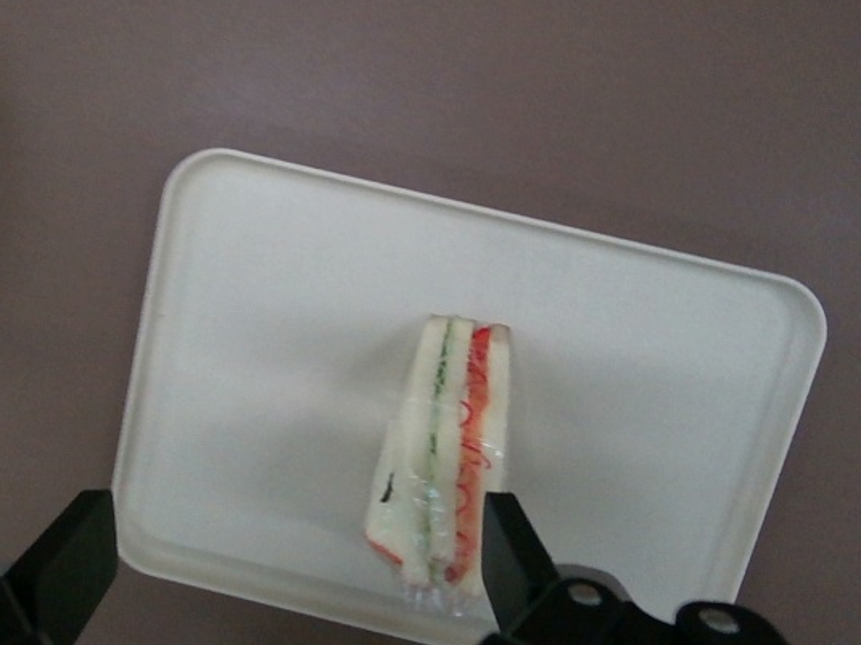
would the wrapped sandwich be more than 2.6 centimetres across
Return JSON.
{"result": true}
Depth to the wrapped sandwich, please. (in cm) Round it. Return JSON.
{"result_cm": 32}
